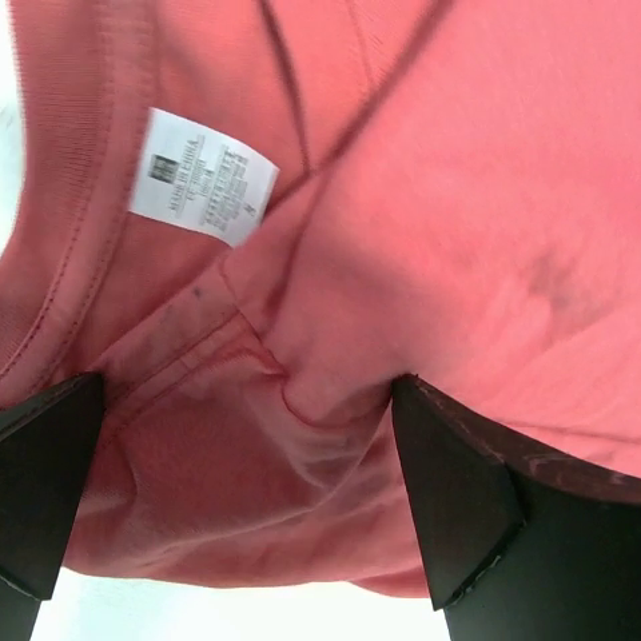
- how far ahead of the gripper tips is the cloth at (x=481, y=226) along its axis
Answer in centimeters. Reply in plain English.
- Approx. 2.2 centimetres.
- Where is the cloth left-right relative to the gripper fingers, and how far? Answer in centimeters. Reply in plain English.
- Close to 6.1 centimetres right.
